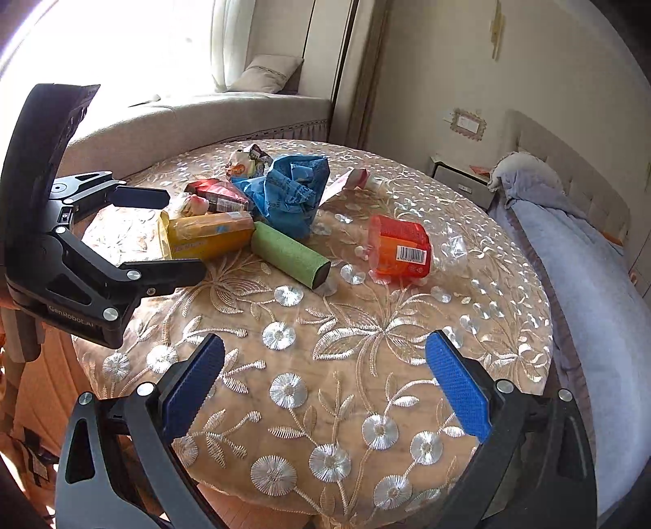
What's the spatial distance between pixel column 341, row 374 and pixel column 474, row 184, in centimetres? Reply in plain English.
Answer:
As the crow flies, pixel column 341, row 374 to pixel column 474, row 184 is 163.6 cm.
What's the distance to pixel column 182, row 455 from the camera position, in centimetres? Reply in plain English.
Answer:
Along the camera's viewing axis, pixel column 182, row 455 is 9.1 cm out.
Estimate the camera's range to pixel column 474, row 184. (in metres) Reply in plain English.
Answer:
The range from the camera to pixel column 474, row 184 is 1.339 m.
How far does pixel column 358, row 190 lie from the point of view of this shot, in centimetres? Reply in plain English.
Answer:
Along the camera's viewing axis, pixel column 358, row 190 is 41.6 cm out.
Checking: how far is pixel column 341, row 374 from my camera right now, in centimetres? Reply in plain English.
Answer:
From the viewpoint of this photo, pixel column 341, row 374 is 15.9 cm away.
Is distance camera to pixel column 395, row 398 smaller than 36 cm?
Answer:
Yes
